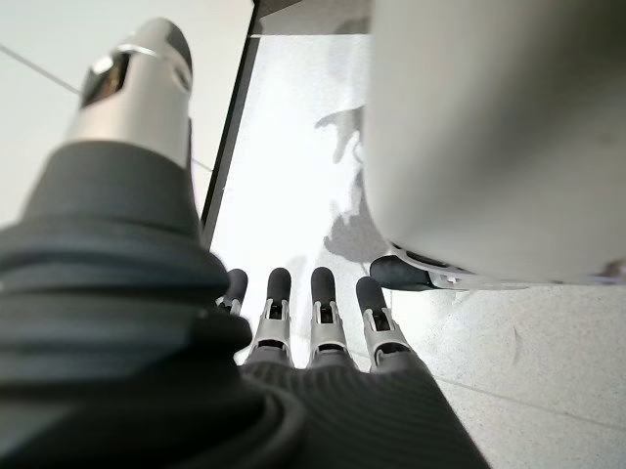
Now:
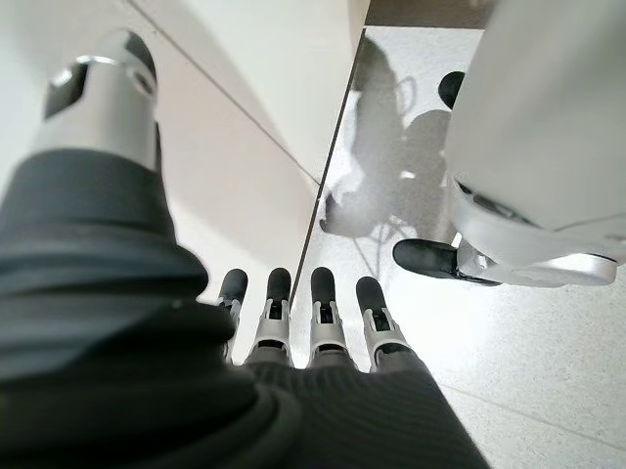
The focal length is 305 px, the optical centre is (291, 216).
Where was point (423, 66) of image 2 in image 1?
[306, 68]
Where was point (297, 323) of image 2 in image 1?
hidden
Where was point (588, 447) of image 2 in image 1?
[453, 391]
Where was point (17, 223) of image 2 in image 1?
on the gripper
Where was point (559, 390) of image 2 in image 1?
[425, 340]
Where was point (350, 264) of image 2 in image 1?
[250, 244]
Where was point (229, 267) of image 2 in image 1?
hidden
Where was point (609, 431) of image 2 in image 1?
[470, 375]
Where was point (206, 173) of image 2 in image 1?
[28, 137]
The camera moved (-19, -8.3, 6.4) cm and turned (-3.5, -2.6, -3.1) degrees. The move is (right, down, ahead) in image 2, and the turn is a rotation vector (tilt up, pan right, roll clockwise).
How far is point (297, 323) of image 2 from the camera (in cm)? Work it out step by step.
In image 1: hidden, so can't triangulate
Estimated depth ≈ 65.4 cm
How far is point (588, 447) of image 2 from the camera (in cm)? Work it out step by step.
In image 1: (453, 391)
Lens distortion: too large to triangulate
Estimated depth ≈ 52.3 cm
